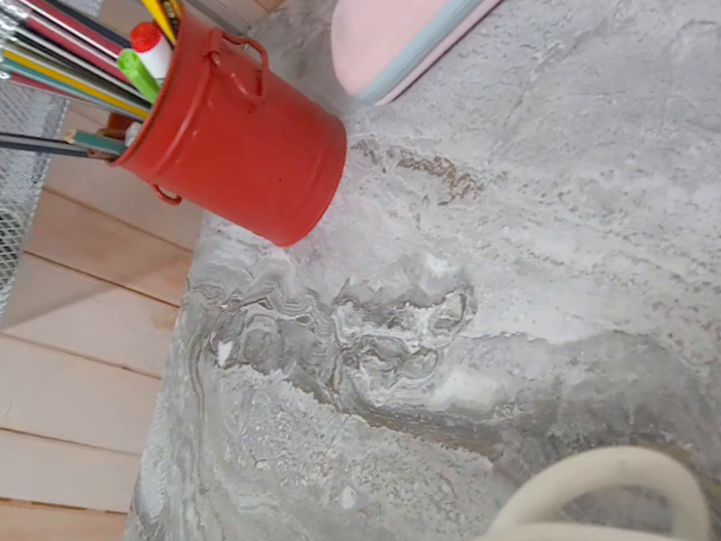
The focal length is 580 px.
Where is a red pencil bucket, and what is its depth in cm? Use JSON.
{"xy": [236, 145], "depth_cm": 32.6}
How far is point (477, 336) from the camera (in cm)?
25.5
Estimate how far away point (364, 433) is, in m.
0.292
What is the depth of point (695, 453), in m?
0.179
